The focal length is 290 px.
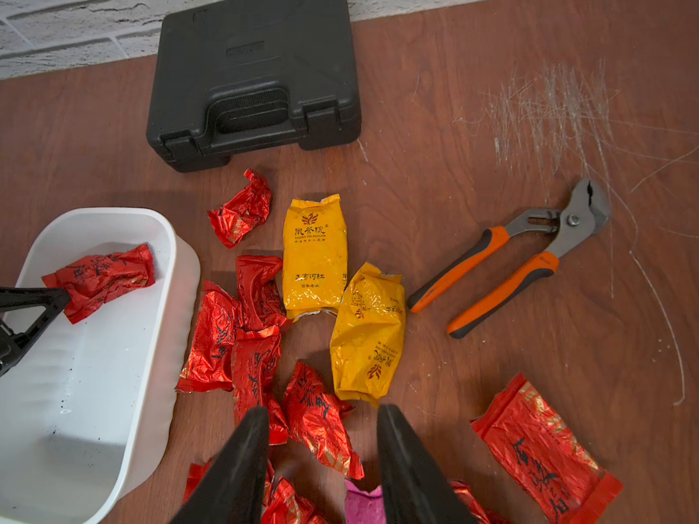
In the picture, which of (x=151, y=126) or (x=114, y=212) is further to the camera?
(x=151, y=126)

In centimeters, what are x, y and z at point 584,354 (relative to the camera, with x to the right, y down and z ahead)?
(19.5, 7.2, 26.4)

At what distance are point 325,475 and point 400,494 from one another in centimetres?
21.2

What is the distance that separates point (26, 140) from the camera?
40.6 centimetres

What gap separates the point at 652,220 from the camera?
29.5 centimetres

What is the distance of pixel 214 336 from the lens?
27.2cm

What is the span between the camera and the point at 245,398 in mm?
243

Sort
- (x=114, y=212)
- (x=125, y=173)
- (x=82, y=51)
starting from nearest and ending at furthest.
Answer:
(x=114, y=212), (x=125, y=173), (x=82, y=51)

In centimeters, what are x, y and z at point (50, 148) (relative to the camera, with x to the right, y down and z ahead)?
(-44.1, -15.6, 39.5)

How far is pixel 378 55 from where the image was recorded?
1.261ft

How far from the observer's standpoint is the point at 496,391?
0.852 feet

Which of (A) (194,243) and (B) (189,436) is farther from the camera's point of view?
(A) (194,243)

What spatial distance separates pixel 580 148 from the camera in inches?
12.70

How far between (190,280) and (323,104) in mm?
208

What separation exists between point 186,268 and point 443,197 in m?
0.27

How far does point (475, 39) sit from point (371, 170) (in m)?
0.21

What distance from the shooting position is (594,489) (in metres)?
0.22

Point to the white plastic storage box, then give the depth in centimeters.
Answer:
(78,385), 28.5 centimeters
